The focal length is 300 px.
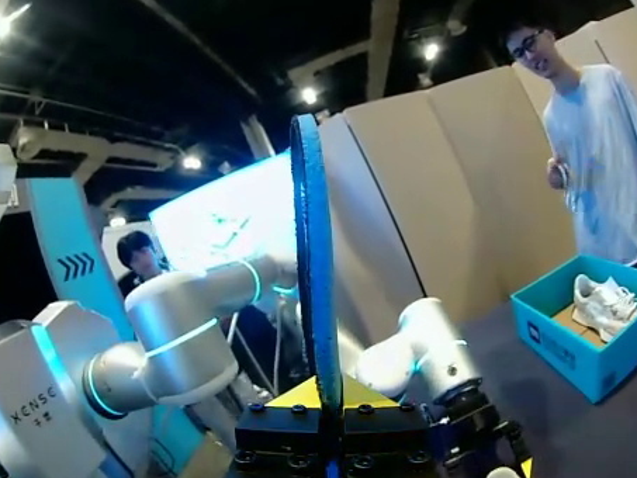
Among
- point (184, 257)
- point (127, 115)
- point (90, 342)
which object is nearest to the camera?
point (90, 342)

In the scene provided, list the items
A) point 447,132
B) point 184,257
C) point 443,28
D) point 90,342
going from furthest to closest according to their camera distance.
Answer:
point 443,28
point 447,132
point 184,257
point 90,342

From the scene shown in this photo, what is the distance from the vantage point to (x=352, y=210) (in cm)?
194.9

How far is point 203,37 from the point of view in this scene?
102.78 inches

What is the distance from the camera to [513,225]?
1851 millimetres

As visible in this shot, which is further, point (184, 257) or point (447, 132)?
point (447, 132)

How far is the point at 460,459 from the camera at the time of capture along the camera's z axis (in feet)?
1.04

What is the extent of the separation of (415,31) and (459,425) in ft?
16.15

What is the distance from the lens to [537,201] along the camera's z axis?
5.861 ft

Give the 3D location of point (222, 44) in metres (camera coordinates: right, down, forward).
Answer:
(-1.156, -2.350, 2.852)

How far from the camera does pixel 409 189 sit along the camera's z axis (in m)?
1.83

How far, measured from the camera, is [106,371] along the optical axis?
0.36 m

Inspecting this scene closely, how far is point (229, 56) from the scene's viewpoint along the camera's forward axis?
310.4cm

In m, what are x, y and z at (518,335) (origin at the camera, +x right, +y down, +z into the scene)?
(0.581, 0.269, 0.685)

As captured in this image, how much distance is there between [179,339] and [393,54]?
495.1cm

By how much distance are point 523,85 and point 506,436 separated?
8.054ft

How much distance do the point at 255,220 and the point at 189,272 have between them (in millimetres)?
1488

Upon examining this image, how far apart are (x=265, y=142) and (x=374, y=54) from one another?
7.233 feet

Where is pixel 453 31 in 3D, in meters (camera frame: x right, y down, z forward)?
(2.032, -3.344, 3.459)

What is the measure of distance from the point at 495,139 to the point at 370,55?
301.5 centimetres

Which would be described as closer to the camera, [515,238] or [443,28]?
[515,238]

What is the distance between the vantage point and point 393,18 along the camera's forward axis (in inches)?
126.75

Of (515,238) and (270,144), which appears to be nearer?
(515,238)
